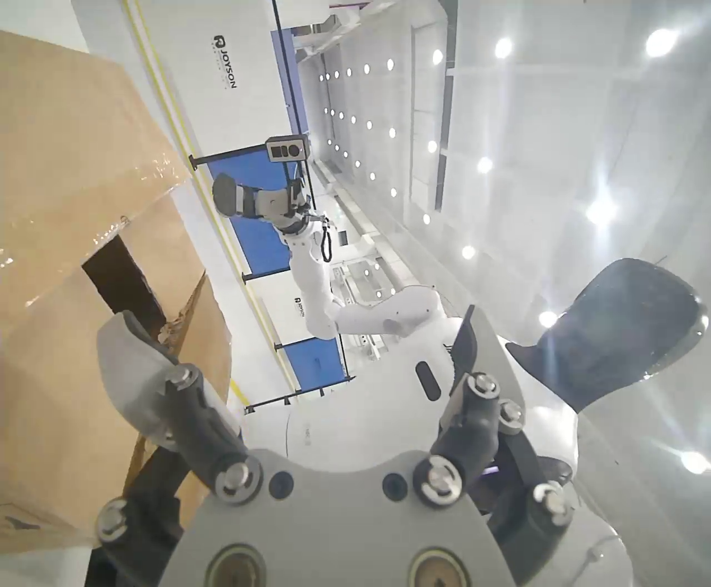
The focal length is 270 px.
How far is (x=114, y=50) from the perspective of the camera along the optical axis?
1593 mm

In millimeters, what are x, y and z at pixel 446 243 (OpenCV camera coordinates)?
(2385, -1216, 5918)

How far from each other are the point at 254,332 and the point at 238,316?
519mm

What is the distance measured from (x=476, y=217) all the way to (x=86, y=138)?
5.783 metres

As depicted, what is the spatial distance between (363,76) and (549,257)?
19.296 ft

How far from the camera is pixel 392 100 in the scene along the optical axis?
575.1 centimetres

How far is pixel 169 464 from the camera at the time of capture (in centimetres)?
8.5

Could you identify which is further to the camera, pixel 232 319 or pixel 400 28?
pixel 400 28

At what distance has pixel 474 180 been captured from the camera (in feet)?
15.802

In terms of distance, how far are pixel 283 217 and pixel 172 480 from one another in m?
0.388

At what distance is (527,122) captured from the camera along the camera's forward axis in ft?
12.091

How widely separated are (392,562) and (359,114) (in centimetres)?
831.1

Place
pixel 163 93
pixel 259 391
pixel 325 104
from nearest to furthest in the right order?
pixel 163 93 < pixel 259 391 < pixel 325 104

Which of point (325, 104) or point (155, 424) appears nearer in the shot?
point (155, 424)

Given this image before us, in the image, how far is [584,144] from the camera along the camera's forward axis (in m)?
3.177

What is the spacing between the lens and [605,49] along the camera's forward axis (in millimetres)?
2587

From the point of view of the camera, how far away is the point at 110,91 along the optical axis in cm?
20.9

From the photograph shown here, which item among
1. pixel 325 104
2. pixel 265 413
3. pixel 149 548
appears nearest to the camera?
pixel 149 548

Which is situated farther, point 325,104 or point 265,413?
point 325,104

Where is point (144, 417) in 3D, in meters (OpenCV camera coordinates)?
(-0.059, 0.036, 0.078)

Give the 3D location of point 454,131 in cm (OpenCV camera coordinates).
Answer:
(211.2, -308.9, 480.8)

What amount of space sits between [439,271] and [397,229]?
5.648ft

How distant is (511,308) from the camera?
5.048 m
